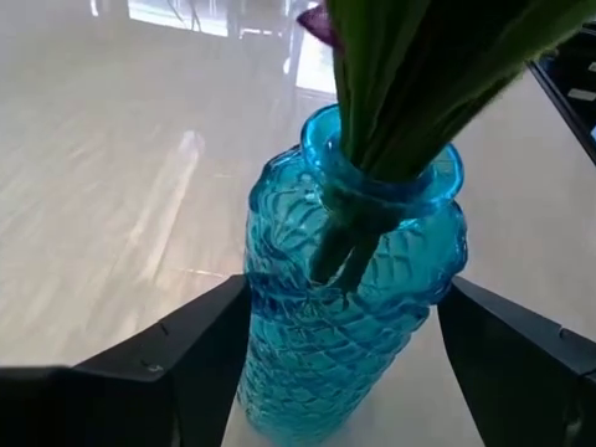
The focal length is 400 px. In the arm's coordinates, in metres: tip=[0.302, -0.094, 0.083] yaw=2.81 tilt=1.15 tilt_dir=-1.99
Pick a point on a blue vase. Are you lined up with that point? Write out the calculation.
Blue vase: at (330, 333)
Spot straight below the gripper: (344, 298)
Offset right in the picture ≈ -0.004 m
Offset up in the picture ≈ -0.012 m
Picture right, in the arm's axes = (cos(yaw), sin(yaw)) = (cos(2.81), sin(2.81)) = (-0.946, 0.326)
Picture up, in the arm's axes = (-sin(yaw), cos(yaw)) = (-0.326, -0.946)
Move = offset right · picture right + offset up · picture up = -0.004 · (-0.946, 0.326) + (-0.012) · (-0.326, -0.946) = (0.008, 0.010) m
New position = tip + move = (0.302, -0.094) + (0.008, 0.010) = (0.310, -0.084) m
Distance to move = √(0.008² + 0.010²) = 0.013 m
Lined up (within 0.02 m)? 0.013 < 0.02, so yes
